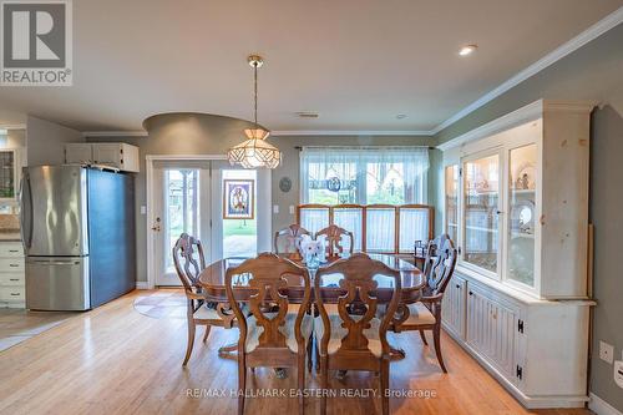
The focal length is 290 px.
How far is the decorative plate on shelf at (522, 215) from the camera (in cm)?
221.7
